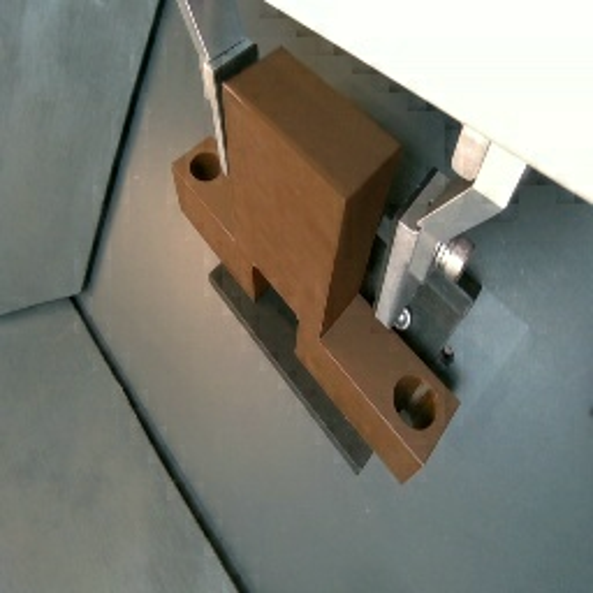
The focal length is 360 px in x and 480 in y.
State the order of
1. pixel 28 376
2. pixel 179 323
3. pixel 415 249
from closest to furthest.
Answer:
pixel 415 249 < pixel 179 323 < pixel 28 376

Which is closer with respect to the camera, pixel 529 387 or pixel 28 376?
pixel 529 387

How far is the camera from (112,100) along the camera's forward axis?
0.286m

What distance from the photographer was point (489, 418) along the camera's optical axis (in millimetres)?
180

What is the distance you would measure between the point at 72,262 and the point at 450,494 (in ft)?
1.108

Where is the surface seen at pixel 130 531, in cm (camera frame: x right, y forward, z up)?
(-12.6, 28.4, -14.0)

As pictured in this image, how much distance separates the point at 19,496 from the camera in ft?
0.965

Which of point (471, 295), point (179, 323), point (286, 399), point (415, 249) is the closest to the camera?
point (415, 249)

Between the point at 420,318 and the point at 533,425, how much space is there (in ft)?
0.208

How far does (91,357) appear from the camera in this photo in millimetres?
338

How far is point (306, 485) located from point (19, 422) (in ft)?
0.859

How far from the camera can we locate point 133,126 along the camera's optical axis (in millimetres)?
300

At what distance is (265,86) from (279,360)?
0.107 m

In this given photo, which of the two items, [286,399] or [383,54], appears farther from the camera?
[286,399]

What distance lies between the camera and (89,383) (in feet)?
1.080

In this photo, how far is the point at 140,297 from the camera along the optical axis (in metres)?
0.313

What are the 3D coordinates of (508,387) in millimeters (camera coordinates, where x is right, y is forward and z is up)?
(107, 175, -34)

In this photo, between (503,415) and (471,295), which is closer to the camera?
(471,295)

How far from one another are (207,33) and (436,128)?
0.117 metres

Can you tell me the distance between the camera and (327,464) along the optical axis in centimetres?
23.0

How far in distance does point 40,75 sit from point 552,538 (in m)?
0.396

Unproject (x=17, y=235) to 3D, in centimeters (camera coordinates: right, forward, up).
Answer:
(-24.3, 32.0, 4.1)

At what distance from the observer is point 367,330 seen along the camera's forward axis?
6.97 inches
